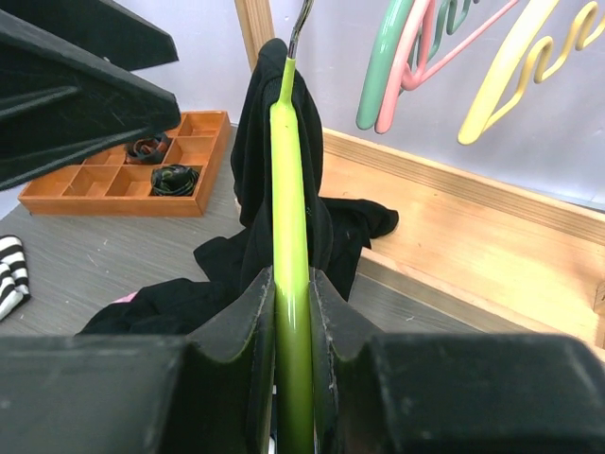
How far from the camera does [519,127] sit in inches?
23.55

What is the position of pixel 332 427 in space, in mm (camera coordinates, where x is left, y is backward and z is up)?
(-6, -65, -35)

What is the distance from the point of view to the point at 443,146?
0.68 metres

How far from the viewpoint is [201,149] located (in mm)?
765

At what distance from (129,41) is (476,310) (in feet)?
1.55

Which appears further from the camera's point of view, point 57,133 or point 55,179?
point 55,179

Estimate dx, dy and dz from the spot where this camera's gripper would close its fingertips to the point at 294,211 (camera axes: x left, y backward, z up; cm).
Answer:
(-0.1, 1.7, 2.5)

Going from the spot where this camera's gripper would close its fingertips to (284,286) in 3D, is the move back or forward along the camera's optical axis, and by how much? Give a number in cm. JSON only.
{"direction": "back", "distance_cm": 3.0}

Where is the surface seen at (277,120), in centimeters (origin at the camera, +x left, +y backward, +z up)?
(0.8, -15.5, 4.6)

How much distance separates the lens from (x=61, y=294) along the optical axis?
595mm

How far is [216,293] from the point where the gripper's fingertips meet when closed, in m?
0.25

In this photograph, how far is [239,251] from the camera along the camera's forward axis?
0.59 metres

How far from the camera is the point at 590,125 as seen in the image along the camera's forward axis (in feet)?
1.81

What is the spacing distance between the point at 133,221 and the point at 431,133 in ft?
1.86

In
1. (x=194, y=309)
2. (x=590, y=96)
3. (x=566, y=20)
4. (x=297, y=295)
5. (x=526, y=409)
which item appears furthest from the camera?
(x=590, y=96)

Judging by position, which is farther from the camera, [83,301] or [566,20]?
[83,301]

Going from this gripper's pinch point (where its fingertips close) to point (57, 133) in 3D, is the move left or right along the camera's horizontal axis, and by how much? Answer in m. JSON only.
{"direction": "left", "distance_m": 0.087}

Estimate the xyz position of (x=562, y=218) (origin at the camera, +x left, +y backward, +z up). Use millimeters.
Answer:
(-408, -565, 21)

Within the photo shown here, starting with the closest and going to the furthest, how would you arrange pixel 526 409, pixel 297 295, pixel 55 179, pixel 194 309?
pixel 526 409
pixel 297 295
pixel 194 309
pixel 55 179

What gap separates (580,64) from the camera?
50.1 cm

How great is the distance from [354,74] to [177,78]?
0.42 meters

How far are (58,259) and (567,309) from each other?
80.1cm

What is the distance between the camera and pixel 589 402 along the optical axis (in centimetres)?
3.0

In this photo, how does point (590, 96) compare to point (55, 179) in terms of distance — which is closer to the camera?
point (590, 96)

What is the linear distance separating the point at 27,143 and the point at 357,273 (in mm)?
485

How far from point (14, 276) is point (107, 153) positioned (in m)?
0.29

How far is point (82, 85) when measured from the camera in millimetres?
129
